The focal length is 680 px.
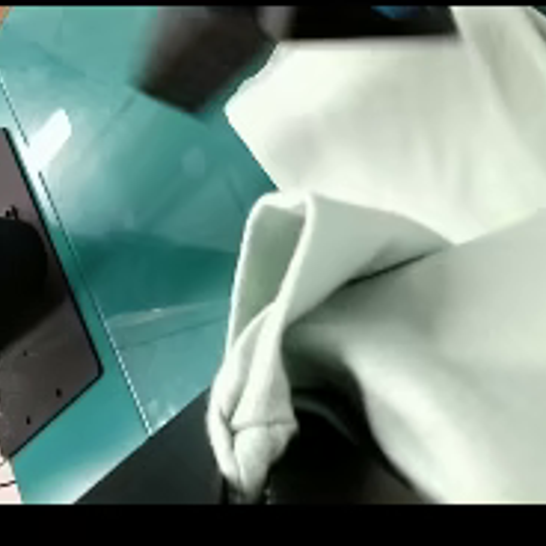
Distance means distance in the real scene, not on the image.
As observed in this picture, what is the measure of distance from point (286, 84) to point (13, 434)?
0.41 metres

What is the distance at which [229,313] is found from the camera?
474 millimetres

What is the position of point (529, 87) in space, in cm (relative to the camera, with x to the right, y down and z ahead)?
(13.0, -9.4, 36.4)

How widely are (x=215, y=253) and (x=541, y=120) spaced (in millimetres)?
224

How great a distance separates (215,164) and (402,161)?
14.3 cm

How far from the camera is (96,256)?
0.56 meters

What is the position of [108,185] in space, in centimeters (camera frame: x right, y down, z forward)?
(-13.6, -7.3, 55.5)

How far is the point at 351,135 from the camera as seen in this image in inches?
16.66

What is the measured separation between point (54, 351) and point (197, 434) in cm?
49.3

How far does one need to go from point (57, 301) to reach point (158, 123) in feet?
0.60

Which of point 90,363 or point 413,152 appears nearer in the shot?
point 413,152

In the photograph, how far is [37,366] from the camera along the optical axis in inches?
23.55

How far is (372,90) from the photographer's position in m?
0.42

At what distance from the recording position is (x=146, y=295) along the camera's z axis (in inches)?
20.65

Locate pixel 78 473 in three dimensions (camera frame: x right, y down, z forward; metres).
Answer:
(-0.166, 0.172, 0.566)

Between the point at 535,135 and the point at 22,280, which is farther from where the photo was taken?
the point at 22,280

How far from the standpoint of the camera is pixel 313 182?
43.9 cm

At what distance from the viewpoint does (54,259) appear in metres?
0.59

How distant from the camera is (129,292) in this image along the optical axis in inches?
21.11

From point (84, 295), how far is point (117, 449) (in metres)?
0.13

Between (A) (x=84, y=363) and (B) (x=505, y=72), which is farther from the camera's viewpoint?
(A) (x=84, y=363)
